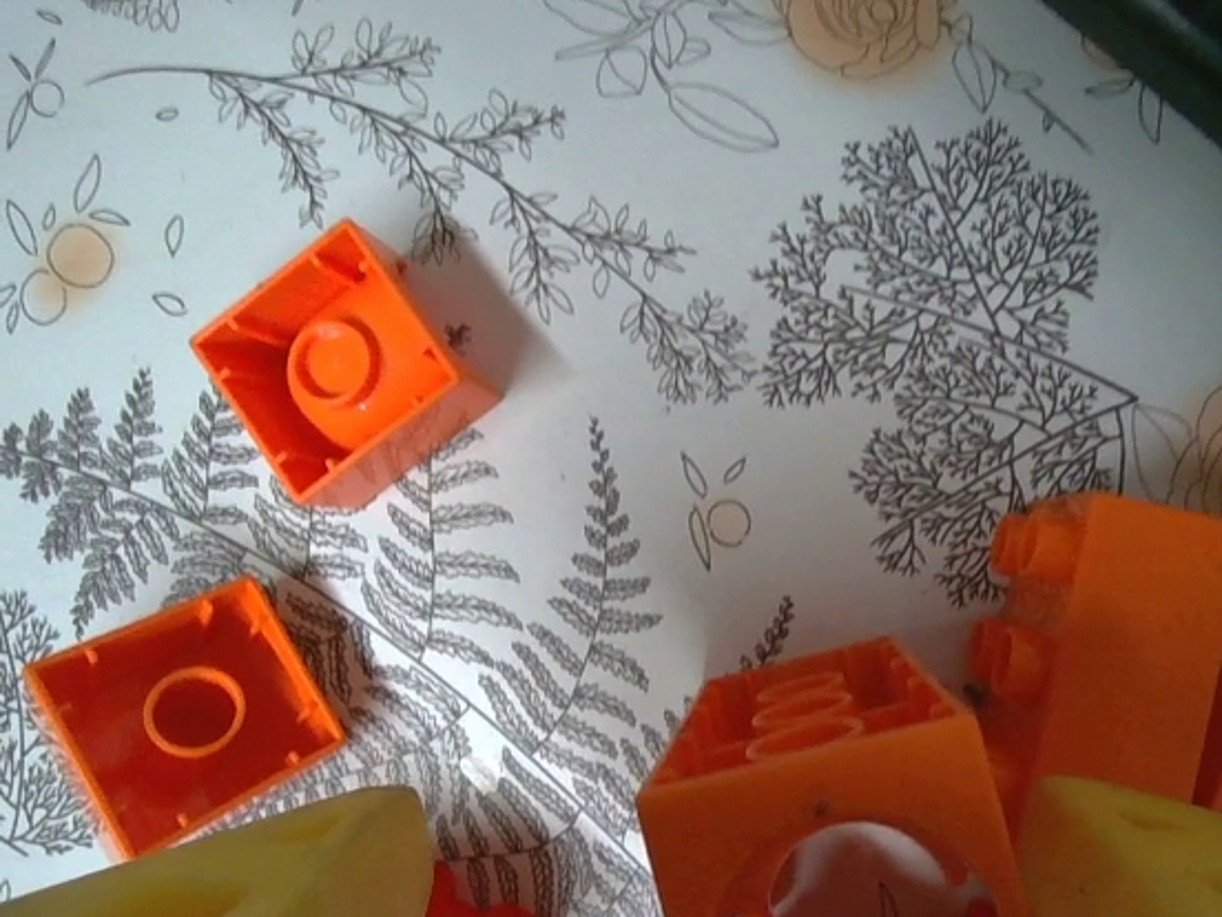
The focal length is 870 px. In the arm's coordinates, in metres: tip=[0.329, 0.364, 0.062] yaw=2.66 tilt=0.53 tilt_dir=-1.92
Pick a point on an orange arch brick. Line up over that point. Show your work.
Orange arch brick: at (817, 771)
Spot straight below the gripper: (725, 822)
Error right in the image ≈ 0.010 m
Error up in the image ≈ 0.010 m
Image right, in the arm's axes = (cos(yaw), sin(yaw)) = (cos(2.66), sin(2.66)) = (-0.886, 0.463)
Image up, in the arm's axes = (-sin(yaw), cos(yaw)) = (-0.463, -0.886)
Move = error right × image right + error up × image up = 0.010 × (-0.886, 0.463) + 0.010 × (-0.463, -0.886) = (-0.013, -0.004) m
New position = tip + move = (0.329, 0.364) + (-0.013, -0.004) = (0.316, 0.360) m
Distance to move = √((-0.013)² + (-0.004)²) = 0.014 m
Already lined up (within 0.02 m)? 0.014 < 0.02, so yes
